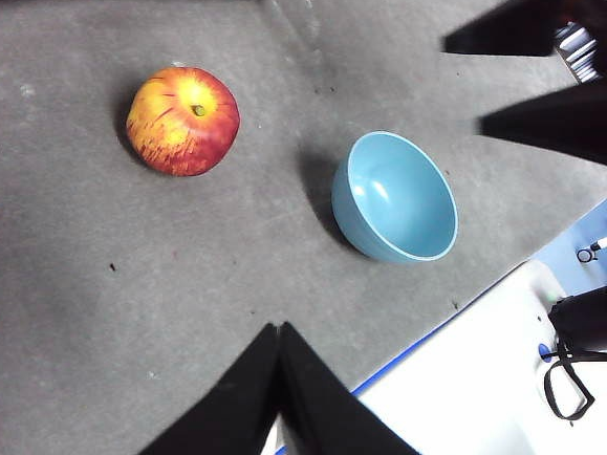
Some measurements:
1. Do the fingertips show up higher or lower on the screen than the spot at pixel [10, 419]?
higher
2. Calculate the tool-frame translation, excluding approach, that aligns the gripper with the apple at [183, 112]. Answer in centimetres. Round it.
6 cm left / 3 cm up
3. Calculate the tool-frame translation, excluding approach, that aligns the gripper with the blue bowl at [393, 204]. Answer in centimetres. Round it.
11 cm right / 8 cm down
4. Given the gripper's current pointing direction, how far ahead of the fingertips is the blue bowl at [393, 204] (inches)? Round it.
13 in
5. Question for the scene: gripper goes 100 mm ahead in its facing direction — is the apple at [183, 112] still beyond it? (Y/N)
Y
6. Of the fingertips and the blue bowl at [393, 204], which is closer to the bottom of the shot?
the fingertips
